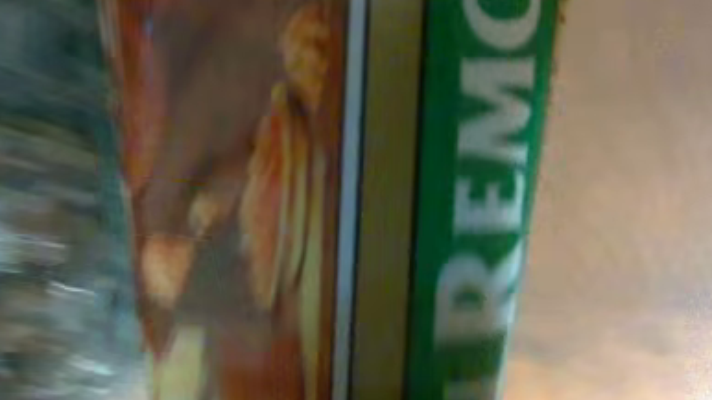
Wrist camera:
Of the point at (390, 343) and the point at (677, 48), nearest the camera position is the point at (390, 343).
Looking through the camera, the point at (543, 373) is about 31.9 centimetres away.
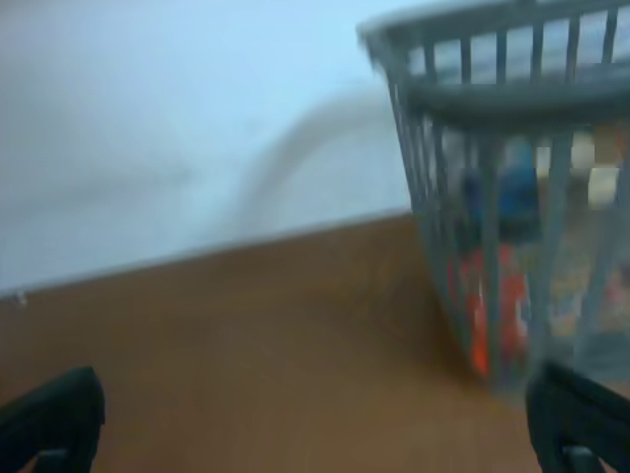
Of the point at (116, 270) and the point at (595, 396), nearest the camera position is the point at (595, 396).
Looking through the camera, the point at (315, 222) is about 66.0 centimetres away.
